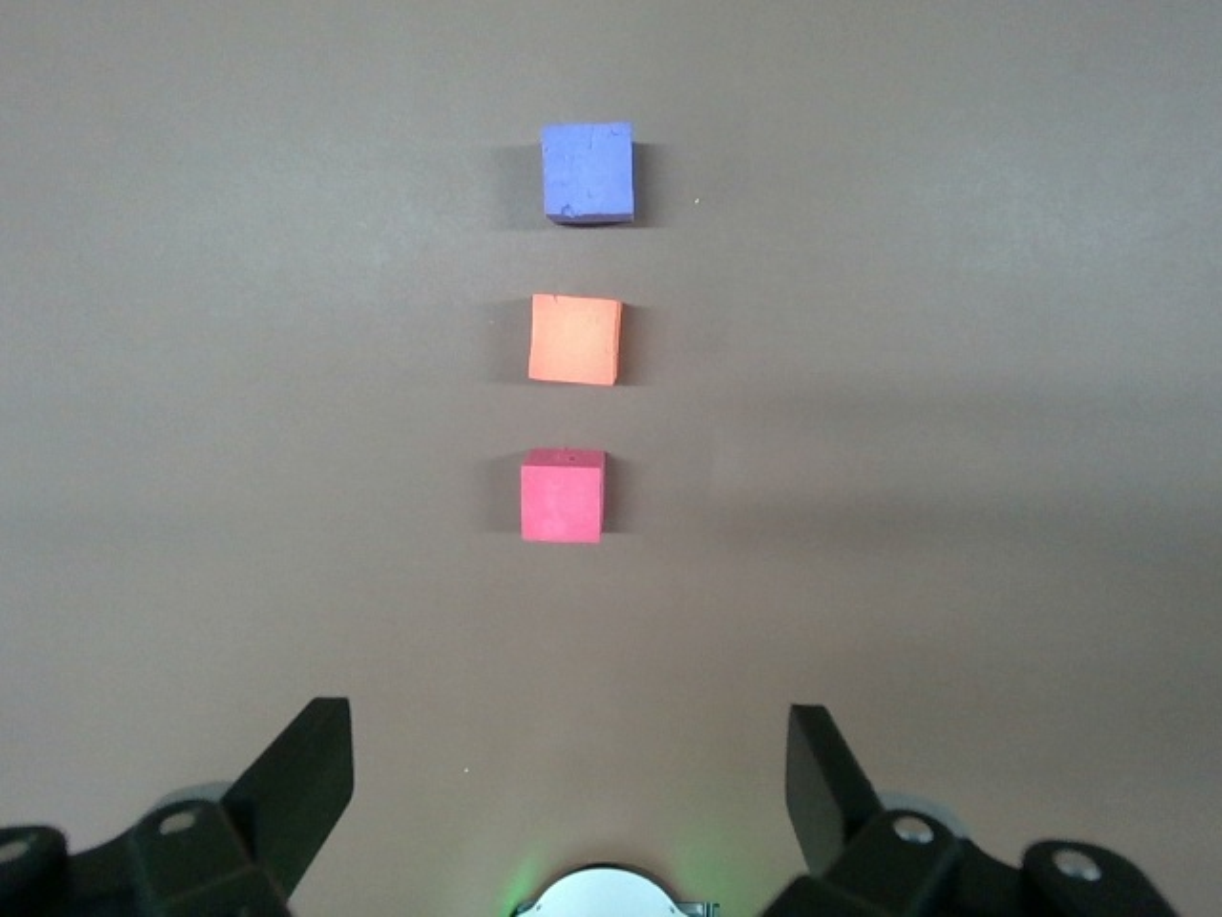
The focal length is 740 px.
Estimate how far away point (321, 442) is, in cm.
61.2
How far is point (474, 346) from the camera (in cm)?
59.2
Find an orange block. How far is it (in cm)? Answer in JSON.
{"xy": [575, 329], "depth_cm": 52.8}
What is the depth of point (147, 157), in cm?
56.4
